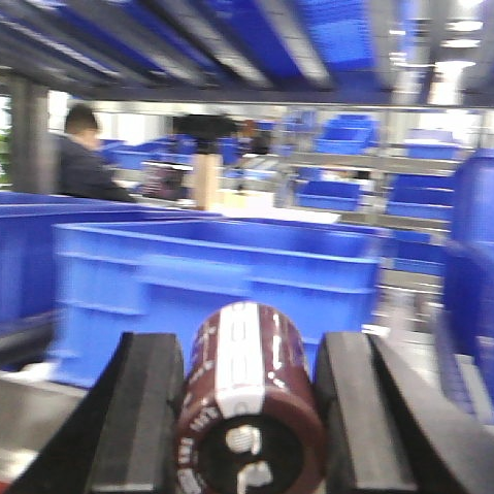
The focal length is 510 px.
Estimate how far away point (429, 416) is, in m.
0.082
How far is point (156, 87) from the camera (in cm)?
131.1
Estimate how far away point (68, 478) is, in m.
0.076
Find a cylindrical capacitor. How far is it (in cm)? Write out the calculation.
Pixel: (250, 435)
Edges: (185, 398), (313, 398)
Size in the image = 313 − 185 = 128 px
Physical size ≈ 2.5 cm
Depth = focal length × physical size ÷ size in the image = 510 × 2.5 ÷ 128 = 10.0 cm
